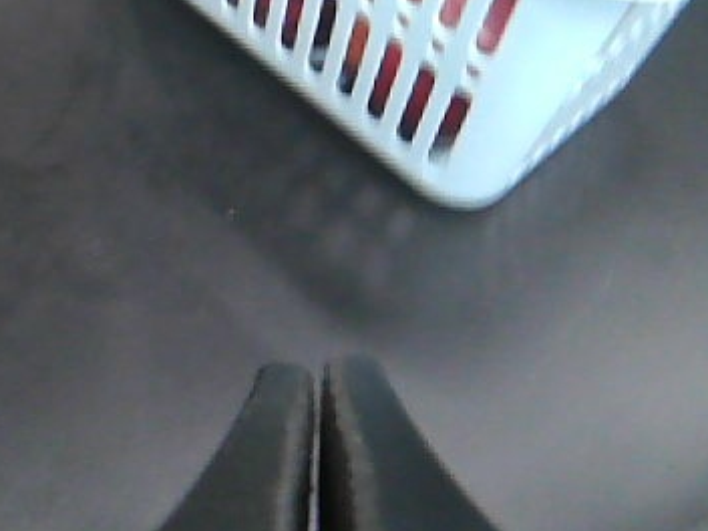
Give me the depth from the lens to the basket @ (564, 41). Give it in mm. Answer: The depth is 326 mm.
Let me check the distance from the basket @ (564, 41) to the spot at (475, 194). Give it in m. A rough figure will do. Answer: roughly 0.09 m
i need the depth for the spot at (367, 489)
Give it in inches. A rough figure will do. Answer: 3 in, roughly.
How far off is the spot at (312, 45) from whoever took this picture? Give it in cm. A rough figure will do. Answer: It's about 40 cm away.
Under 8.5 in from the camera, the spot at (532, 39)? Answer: No
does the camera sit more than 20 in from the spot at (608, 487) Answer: No
